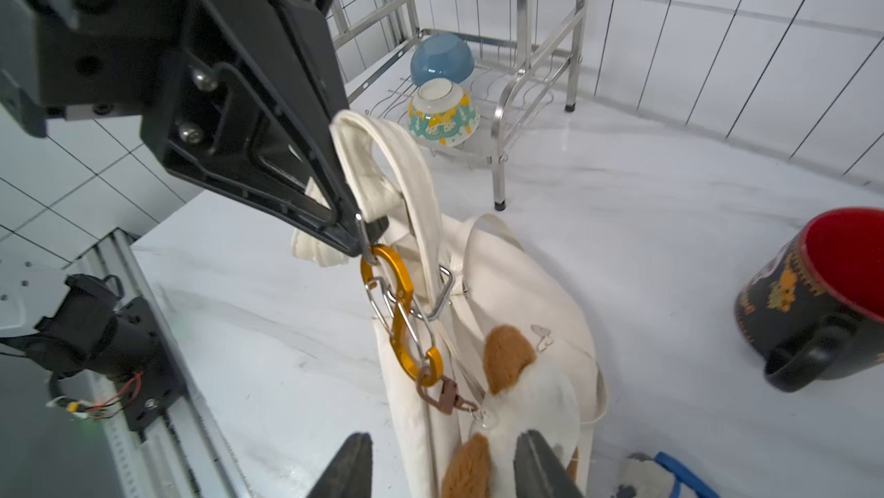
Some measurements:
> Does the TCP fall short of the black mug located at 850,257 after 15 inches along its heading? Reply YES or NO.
NO
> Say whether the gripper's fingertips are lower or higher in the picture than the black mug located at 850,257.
lower
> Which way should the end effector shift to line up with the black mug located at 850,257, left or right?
right
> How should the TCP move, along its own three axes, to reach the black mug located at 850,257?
right by 13.8 inches, then down by 1.9 inches, then forward by 8.1 inches
